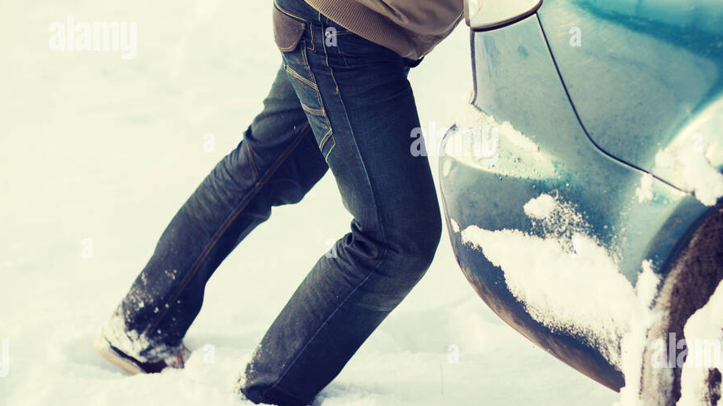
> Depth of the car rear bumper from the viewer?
I'd estimate 211 cm.
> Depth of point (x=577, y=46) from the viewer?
I'd estimate 207 cm.
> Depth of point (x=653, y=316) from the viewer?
I'd estimate 206 cm.
